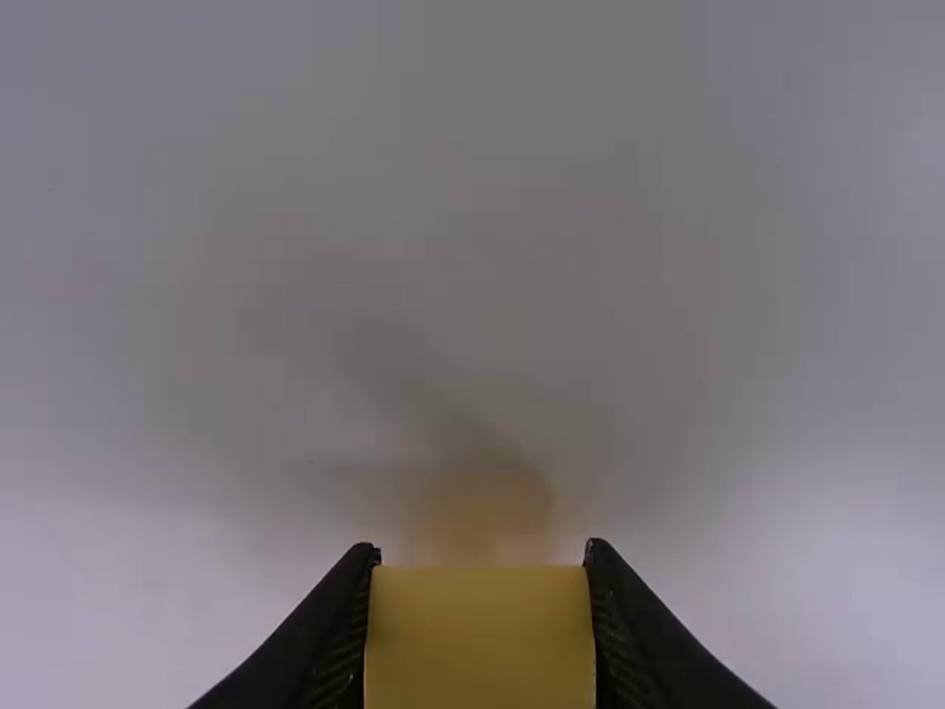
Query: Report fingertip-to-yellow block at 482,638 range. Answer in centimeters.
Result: approx. 1.4cm
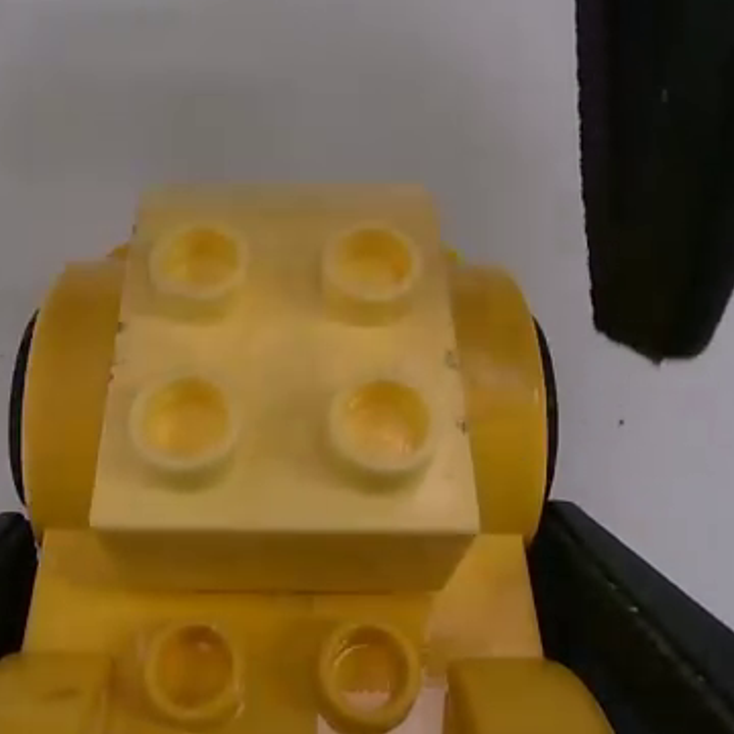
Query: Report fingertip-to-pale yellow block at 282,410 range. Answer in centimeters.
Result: approx. 3.5cm
